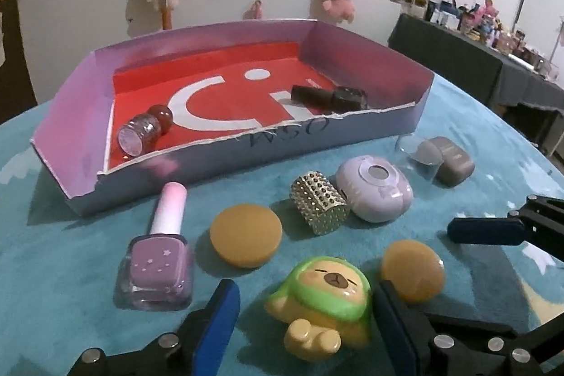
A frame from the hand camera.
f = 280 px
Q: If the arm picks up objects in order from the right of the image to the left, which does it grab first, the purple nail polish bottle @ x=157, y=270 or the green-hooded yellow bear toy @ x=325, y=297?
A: the green-hooded yellow bear toy
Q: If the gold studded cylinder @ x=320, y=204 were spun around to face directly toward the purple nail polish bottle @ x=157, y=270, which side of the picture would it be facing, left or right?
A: left
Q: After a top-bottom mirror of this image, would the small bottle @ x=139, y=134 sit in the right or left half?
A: left
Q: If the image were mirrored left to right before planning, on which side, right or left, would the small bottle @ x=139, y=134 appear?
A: right
